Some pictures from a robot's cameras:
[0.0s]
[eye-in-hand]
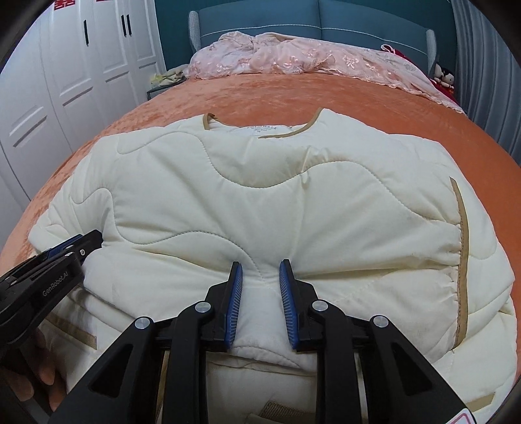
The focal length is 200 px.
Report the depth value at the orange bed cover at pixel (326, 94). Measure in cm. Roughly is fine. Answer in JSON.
{"estimate_cm": 44}
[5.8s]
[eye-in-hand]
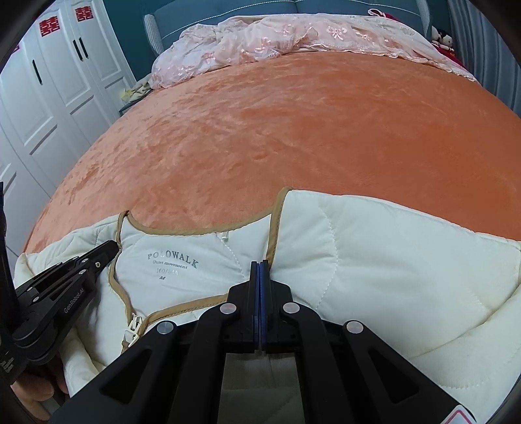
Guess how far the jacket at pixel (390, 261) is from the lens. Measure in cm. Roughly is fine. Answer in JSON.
{"estimate_cm": 8}
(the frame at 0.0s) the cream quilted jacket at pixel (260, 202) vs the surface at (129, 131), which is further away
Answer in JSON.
{"estimate": "surface at (129, 131)"}
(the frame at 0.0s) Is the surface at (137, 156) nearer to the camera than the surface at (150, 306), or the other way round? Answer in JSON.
{"estimate": "surface at (150, 306)"}
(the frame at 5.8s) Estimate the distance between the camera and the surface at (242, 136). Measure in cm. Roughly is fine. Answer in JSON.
{"estimate_cm": 20}
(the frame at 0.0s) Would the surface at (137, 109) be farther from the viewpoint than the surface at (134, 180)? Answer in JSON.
{"estimate": true}
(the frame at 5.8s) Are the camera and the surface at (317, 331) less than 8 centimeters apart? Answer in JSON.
{"estimate": true}
